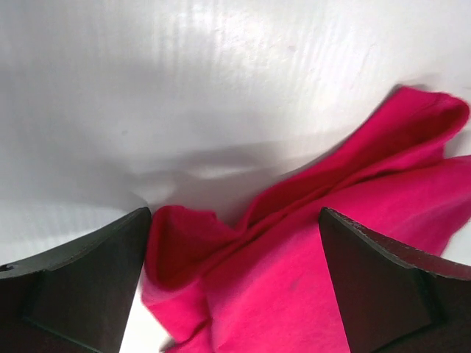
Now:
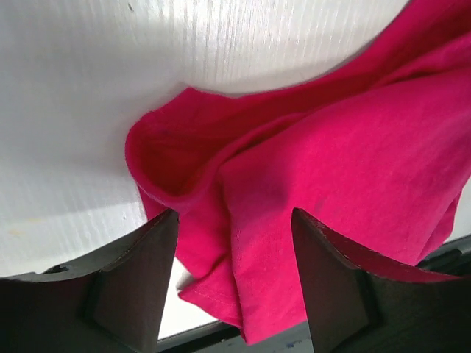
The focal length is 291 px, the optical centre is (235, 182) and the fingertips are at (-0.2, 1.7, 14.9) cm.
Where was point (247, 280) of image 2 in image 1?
[226, 351]
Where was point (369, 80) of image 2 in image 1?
[339, 177]
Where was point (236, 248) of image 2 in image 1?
[216, 322]
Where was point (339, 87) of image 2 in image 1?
[314, 180]
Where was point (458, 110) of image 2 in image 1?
[421, 207]
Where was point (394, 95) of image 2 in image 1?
[361, 192]
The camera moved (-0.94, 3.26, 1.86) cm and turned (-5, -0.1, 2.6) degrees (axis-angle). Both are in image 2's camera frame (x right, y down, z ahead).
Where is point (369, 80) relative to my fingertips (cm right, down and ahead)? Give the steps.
Same point in image 1: (339, 177)
Lens distortion: small
Corrected for the turn = (339, 177) rotated by (5, 0.1, -2.6) degrees = (339, 147)
Disparity in y = 147 - 80 = 67 px
Pixels from centre = 147 - 182 = -35 px
Depth = (focal length × move down - pixels from centre × move ahead) / disparity = (291 × 3.26 - (-35) × 1.86) / 67 = (948.66 - (-65.1)) / 67 = 1013.76 / 67 = 15.1 cm
Right of the camera = (x - centre x) × depth / focal length = (369 - 235) × 15.1 / 291 = 7.0 cm
Down from the camera = (y - centre y) × depth / focal length = (80 - 182) × 15.1 / 291 = -5.3 cm
Offset = (right, down, depth) - fingertips = (7.0, -5.3, 15.1) - (-0.2, 1.7, 14.9) = (7.2, -7.0, 0.2) cm
Would closing now pinch that exact spot? no
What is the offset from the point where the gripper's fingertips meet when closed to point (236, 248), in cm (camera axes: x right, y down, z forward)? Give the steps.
Same point in image 1: (216, 322)
Lens distortion: small
Corrected for the turn = (216, 322) rotated by (5, 0.1, -2.6) degrees = (223, 293)
Disparity in y = 293 - 248 = 45 px
Pixels from centre = 293 - 182 = 111 px
Depth = (focal length × move down - pixels from centre × move ahead) / disparity = (291 × 3.26 - 111 × 1.86) / 45 = (948.66 - 206.46) / 45 = 742.2 / 45 = 16.5 cm
Right of the camera = (x - centre x) × depth / focal length = (236 - 235) × 16.5 / 291 = 0.1 cm
Down from the camera = (y - centre y) × depth / focal length = (248 - 182) × 16.5 / 291 = 3.7 cm
Offset = (right, down, depth) - fingertips = (0.1, 3.7, 16.5) - (-0.2, 1.7, 14.9) = (0.3, 2.0, 1.6) cm
Would closing now pinch that exact spot? no
